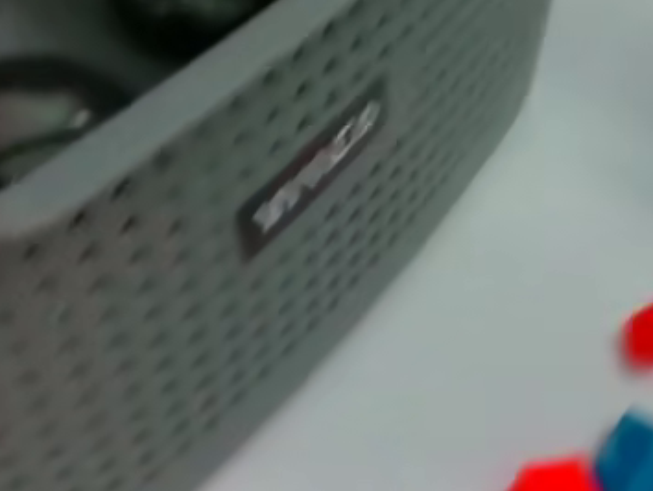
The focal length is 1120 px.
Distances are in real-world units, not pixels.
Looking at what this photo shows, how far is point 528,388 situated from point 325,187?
0.113 metres

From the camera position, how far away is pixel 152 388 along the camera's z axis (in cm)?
26.3

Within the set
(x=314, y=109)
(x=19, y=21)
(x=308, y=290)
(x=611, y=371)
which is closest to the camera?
(x=314, y=109)

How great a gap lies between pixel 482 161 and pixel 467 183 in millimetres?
11

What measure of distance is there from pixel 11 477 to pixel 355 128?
112 mm

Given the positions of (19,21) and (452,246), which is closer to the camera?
(452,246)

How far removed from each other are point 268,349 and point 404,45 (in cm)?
8.8

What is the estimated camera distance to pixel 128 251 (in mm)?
225

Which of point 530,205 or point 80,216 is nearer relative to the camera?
point 80,216

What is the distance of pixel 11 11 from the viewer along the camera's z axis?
453 mm

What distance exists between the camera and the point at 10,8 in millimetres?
454

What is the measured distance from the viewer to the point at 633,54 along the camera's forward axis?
45.7cm

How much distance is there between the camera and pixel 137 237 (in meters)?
0.224

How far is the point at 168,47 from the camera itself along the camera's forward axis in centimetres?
43.2

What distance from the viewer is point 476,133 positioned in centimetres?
36.9

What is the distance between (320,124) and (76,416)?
83 millimetres

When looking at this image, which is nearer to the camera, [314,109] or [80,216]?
[80,216]

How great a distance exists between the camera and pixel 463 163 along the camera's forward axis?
371 mm

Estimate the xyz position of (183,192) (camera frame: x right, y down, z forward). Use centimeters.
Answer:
(-2.9, -1.1, 22.8)

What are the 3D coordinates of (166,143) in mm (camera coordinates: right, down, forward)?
(-28, -18, 200)

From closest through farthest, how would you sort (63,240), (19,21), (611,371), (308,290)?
(63,240) → (308,290) → (611,371) → (19,21)

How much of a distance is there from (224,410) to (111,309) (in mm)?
76

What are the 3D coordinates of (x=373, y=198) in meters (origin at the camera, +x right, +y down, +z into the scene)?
(0.013, -0.013, 0.309)
